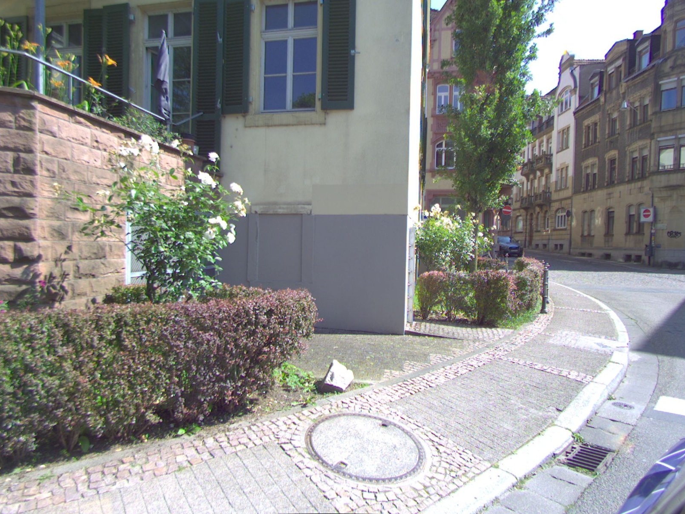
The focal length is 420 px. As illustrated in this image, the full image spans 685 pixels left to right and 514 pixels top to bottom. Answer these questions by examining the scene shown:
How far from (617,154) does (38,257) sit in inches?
1409

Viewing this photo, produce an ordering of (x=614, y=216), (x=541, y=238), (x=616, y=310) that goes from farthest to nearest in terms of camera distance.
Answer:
(x=541, y=238) > (x=614, y=216) > (x=616, y=310)

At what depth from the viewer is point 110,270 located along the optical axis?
443 centimetres

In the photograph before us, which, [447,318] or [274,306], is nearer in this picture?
[274,306]

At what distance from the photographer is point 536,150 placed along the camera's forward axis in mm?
45330

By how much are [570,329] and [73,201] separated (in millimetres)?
7133

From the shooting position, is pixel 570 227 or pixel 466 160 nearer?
pixel 466 160

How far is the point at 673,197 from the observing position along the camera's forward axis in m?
25.4

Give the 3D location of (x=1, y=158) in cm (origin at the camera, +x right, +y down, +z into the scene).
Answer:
(-283, -79, 343)

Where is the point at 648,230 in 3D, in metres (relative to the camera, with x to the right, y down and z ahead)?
(19.22, -1.62, 27.40)

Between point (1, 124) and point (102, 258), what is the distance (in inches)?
55.6

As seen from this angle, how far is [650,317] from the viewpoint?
9320mm

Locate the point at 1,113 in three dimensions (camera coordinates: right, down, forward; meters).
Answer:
(-2.83, -1.15, 3.43)

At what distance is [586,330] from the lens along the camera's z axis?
701 cm

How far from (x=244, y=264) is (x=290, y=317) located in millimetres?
1087

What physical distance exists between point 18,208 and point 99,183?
2.86 feet

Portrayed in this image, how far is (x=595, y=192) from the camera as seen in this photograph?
33497 mm

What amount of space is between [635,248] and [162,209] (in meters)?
32.7

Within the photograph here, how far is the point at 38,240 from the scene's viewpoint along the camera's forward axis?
3.59 meters

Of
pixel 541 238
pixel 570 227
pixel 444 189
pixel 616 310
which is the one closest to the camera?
pixel 616 310

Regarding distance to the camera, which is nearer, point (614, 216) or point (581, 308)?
point (581, 308)

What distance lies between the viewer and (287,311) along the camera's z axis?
6.62 metres

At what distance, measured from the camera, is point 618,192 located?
30582mm
